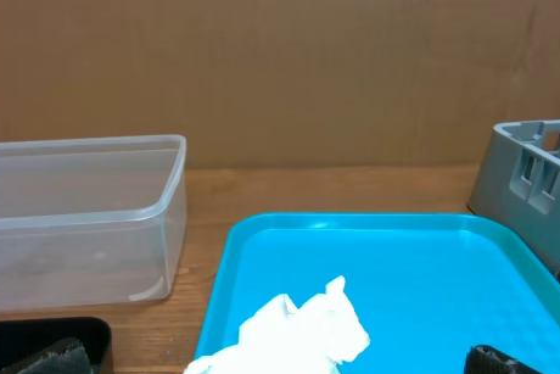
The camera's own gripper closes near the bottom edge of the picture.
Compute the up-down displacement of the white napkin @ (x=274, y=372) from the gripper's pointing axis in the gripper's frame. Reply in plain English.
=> Viewed through the wrist-mounted camera, the white napkin @ (x=274, y=372) is displaced vertically from the gripper's boresight by 11.6 centimetres down.
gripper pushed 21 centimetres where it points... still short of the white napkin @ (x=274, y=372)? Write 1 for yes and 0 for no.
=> 0
